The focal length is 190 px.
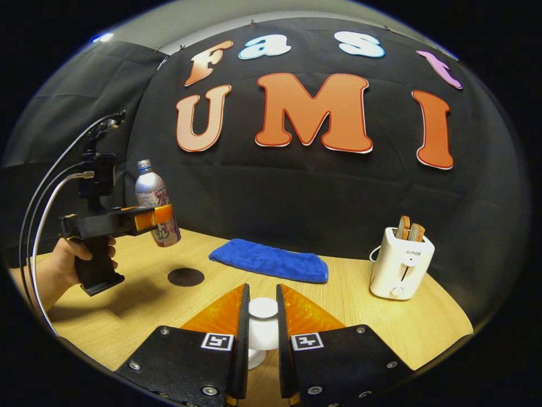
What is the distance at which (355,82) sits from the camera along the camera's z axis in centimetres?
42.3

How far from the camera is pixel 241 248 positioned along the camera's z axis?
624 mm

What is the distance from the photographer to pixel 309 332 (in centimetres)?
7.5

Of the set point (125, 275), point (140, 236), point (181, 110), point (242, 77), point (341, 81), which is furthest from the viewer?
point (181, 110)

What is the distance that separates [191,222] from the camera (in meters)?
0.81

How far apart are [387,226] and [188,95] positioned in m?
1.09

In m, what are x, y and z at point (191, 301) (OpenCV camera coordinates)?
(-0.173, 0.243, 0.315)

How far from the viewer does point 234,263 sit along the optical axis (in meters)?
0.52

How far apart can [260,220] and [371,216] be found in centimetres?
39.5

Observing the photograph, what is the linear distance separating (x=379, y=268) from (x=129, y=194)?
129.5 cm

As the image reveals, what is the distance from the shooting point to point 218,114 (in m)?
0.65

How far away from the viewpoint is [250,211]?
0.68 metres

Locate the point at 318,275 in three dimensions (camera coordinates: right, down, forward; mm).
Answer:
(133, 224, 453)

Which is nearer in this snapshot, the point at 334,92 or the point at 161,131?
the point at 334,92

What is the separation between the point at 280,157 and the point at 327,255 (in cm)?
42.5

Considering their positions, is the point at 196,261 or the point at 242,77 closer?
the point at 196,261

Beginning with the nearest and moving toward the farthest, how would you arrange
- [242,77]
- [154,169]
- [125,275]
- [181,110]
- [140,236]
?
[125,275]
[242,77]
[140,236]
[181,110]
[154,169]

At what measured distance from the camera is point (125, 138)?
0.81 m

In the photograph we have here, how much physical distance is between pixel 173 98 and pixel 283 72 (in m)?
0.64

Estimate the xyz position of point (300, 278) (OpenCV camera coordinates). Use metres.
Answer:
(0.083, 0.235, 0.456)

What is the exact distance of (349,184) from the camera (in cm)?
52.9

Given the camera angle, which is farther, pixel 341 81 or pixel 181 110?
pixel 181 110

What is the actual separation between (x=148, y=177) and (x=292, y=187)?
1.444 ft
